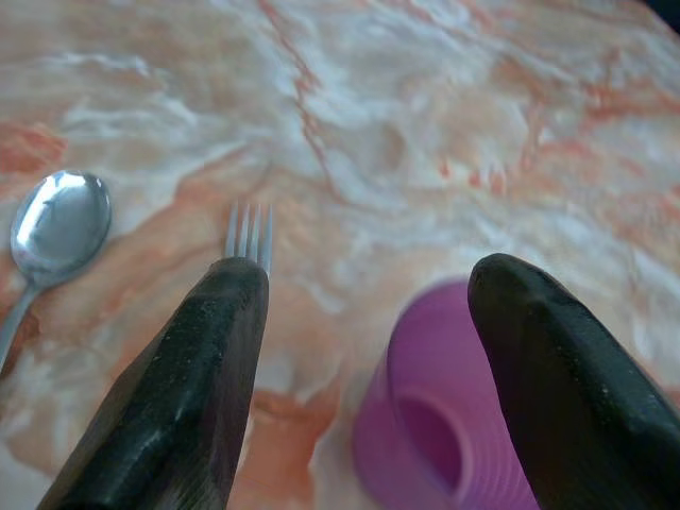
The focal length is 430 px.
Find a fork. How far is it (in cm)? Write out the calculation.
Position in the image: (251, 231)
Opposite edges: (227, 237), (271, 241)
Size in pixels = sqrt((271 - 227)^2 + (241 - 237)^2) = 44 px
True size ≈ 2.4 cm
Depth = focal length * true size / size in pixels = 430 * 2.4 / 44 = 23.5 cm
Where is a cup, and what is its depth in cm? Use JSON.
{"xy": [424, 426], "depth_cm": 19.4}
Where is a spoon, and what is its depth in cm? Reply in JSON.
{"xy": [60, 224], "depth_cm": 20.1}
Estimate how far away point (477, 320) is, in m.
0.10
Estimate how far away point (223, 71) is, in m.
0.33
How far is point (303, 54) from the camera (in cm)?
37.6
